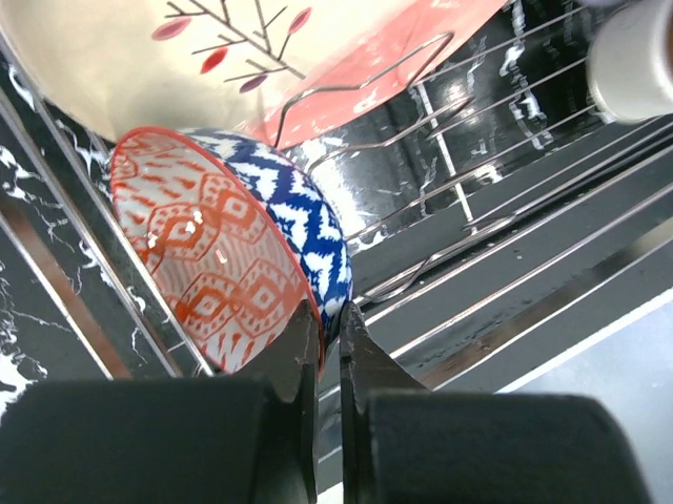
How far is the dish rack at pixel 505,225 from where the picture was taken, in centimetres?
31.6 centimetres
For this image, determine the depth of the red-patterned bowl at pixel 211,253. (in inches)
7.6 inches
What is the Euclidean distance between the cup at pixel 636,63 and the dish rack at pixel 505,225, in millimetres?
128 millimetres
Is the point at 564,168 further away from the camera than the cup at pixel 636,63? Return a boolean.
True
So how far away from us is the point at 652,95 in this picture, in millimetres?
262 millimetres
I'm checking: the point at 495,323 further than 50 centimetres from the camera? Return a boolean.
False
